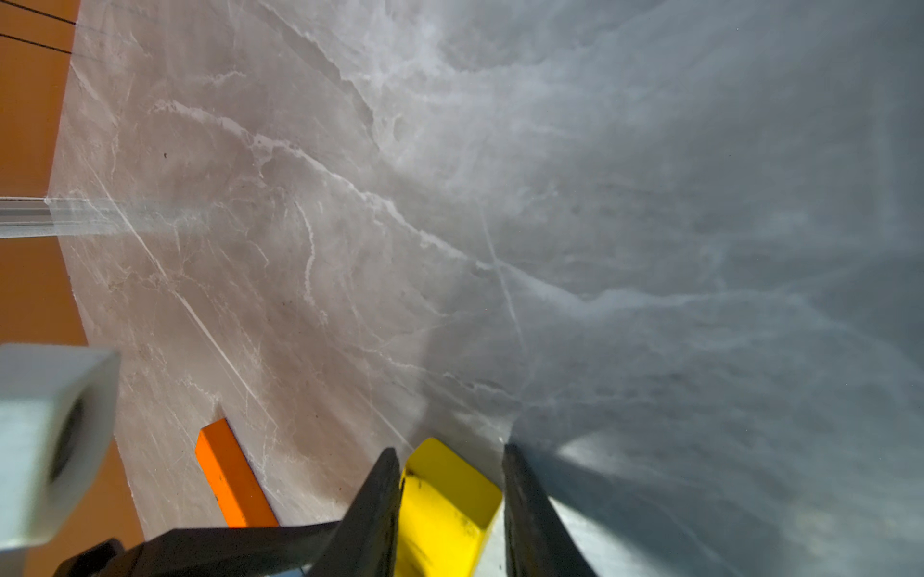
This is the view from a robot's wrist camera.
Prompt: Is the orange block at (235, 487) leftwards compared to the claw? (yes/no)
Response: Yes

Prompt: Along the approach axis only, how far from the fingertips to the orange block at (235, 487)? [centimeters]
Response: Looks like 5.9 cm.

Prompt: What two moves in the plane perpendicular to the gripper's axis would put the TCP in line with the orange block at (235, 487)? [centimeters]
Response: The gripper should go 13.1 cm to the left and 10.3 cm down.

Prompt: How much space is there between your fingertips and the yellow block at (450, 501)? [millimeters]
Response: Looks like 9 mm.

